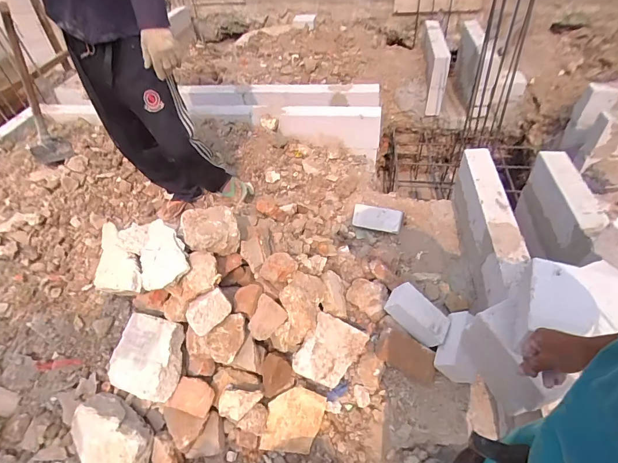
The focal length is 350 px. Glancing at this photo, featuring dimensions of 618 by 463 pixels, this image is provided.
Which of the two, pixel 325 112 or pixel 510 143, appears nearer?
pixel 325 112

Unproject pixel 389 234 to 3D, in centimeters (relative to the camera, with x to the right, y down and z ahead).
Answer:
(32.8, 1.3, 144.2)

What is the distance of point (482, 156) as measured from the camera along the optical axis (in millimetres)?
1367

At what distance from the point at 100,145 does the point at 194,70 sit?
78.5 centimetres

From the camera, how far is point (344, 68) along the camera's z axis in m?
2.13

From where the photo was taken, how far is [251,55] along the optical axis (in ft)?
7.50

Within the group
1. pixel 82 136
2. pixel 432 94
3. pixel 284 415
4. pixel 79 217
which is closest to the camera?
pixel 284 415

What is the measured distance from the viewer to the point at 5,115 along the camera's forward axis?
186.4 centimetres

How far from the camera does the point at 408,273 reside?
4.328 ft

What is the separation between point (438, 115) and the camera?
82.88 inches

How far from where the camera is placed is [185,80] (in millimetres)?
2080

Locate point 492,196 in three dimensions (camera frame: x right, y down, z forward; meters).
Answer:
(0.638, -0.124, 1.235)

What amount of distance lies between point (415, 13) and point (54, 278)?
2.65 meters

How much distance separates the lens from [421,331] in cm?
111.6

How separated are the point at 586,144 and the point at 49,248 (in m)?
2.24

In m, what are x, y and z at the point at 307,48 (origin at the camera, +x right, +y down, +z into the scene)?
(-0.007, -1.222, 2.342)

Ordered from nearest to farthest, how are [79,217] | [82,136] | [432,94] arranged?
[79,217] < [82,136] < [432,94]

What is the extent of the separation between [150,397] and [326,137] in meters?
1.32

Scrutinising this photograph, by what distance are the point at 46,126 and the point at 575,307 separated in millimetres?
2001

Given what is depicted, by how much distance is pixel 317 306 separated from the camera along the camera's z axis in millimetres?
1061

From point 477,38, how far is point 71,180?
2273 mm

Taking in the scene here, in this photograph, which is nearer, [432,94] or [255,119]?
[255,119]
